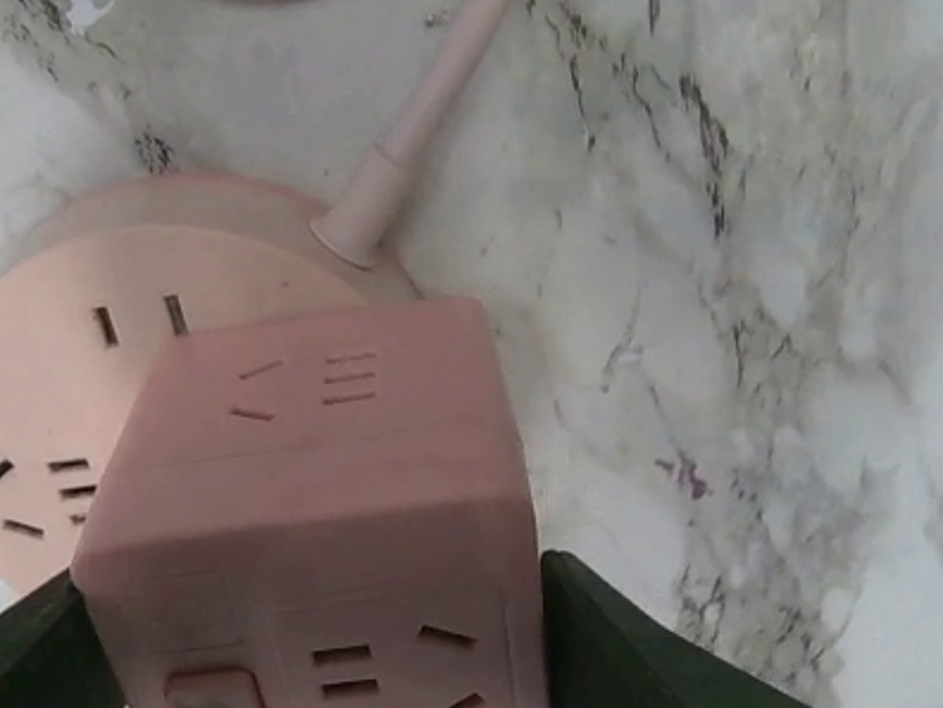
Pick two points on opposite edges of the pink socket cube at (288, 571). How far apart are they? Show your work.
Actual size ~ 5.7 cm
Opposite edges: (83, 594), (533, 544)
Size in pixels = sqrt((533 - 83)**2 + (594 - 544)**2) = 453 px
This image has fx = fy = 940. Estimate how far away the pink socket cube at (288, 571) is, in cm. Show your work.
Depth = focal length * actual size / size in pixels = 940 * 5.7 / 453 = 11.8 cm
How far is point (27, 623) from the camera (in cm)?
11.1
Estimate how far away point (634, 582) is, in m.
0.223
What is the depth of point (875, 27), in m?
0.159
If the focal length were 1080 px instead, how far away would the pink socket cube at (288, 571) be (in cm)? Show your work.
Depth = focal length * actual size / size in pixels = 1080 * 5.7 / 453 = 13.6 cm
